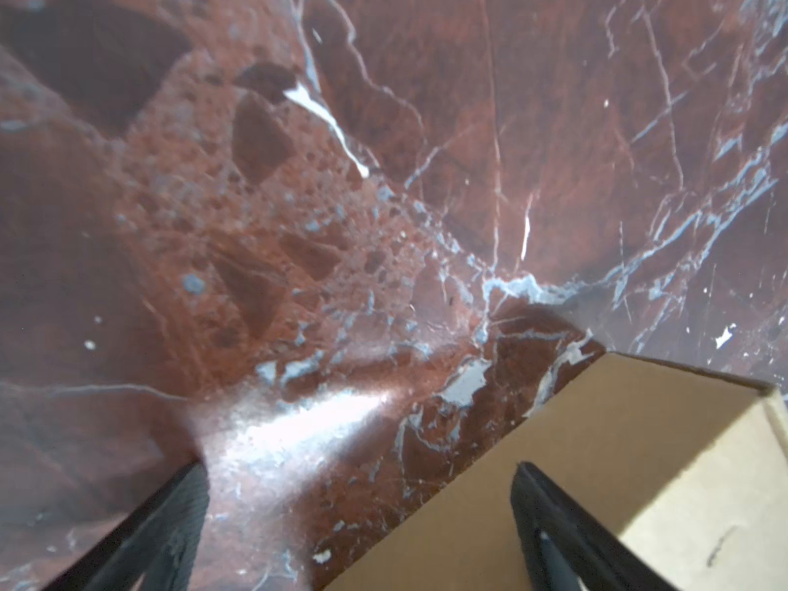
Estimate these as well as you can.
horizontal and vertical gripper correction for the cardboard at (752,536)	right by 120mm; down by 19mm
